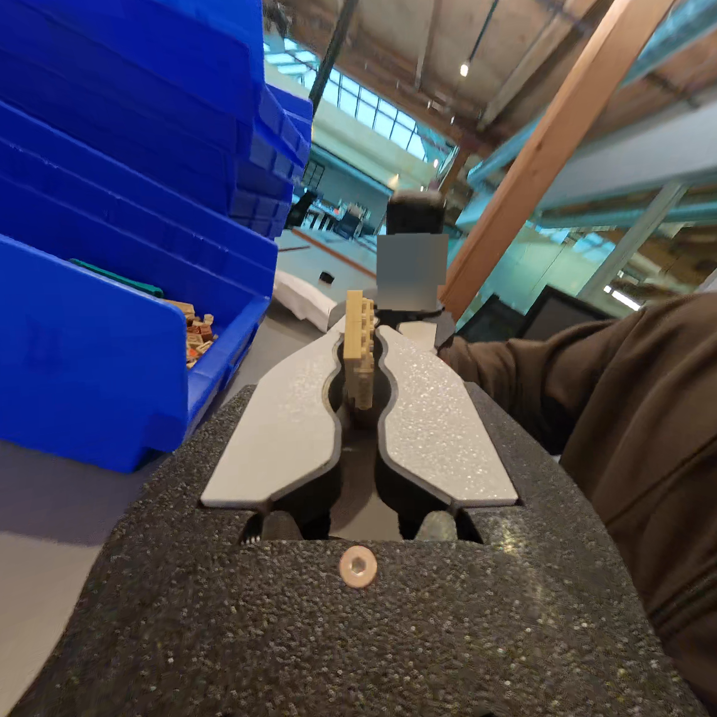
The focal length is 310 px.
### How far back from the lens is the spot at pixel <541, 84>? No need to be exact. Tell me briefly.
12 feet from the camera.

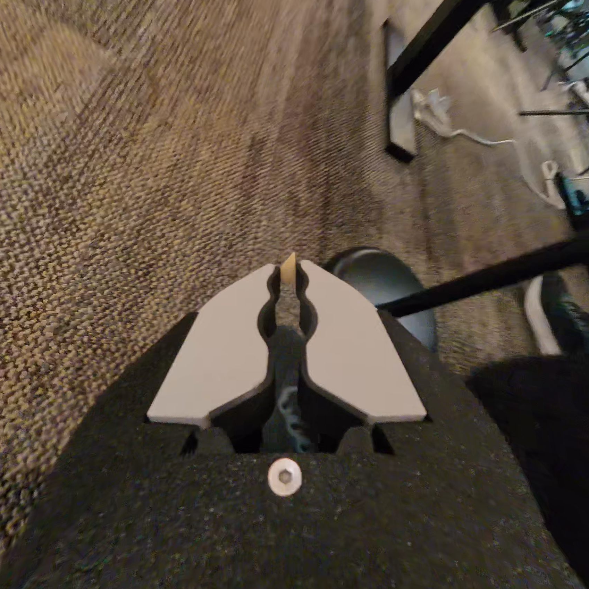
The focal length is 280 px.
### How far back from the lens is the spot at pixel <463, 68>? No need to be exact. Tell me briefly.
4 feet from the camera.

